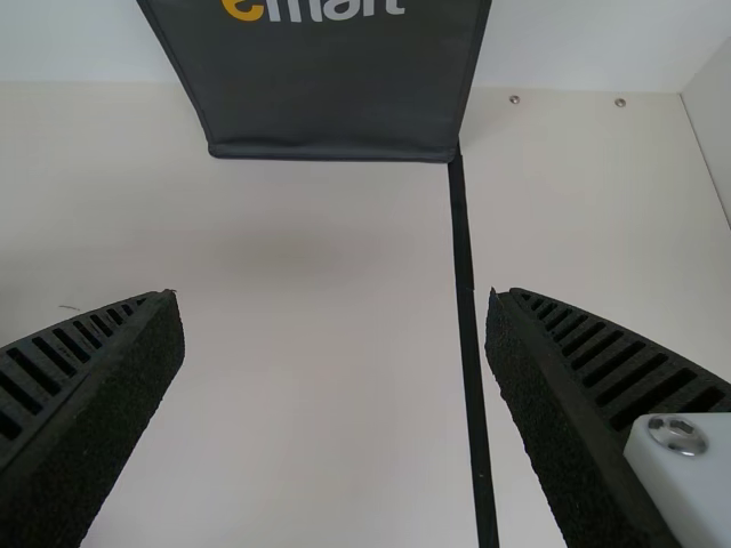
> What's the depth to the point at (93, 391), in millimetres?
about 77 mm
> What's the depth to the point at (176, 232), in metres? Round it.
about 0.50 m
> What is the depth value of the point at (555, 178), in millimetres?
about 534 mm
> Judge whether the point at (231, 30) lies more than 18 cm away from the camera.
yes
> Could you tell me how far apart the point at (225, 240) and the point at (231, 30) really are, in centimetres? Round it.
about 21 cm
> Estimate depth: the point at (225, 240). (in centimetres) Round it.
about 49 cm
